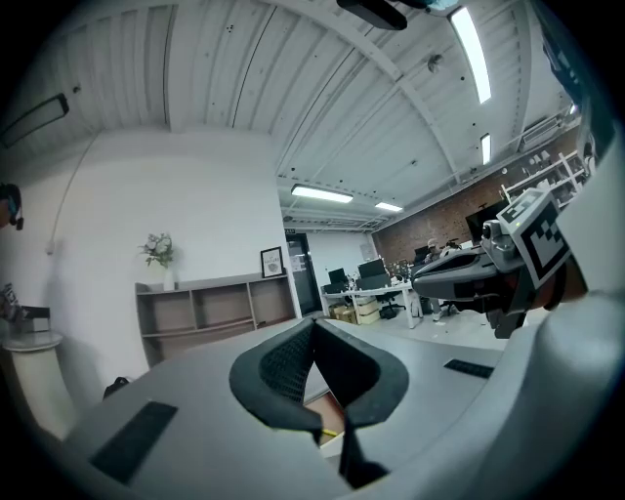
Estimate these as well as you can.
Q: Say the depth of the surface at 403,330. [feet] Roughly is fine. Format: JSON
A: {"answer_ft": 7}
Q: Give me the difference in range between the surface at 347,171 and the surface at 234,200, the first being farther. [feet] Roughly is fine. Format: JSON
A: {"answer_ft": 5}
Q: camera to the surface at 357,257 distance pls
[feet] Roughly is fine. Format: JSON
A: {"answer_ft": 17}
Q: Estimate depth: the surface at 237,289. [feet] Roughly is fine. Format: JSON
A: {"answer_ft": 3}
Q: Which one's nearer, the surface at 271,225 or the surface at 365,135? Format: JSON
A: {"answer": "surface at 271,225"}
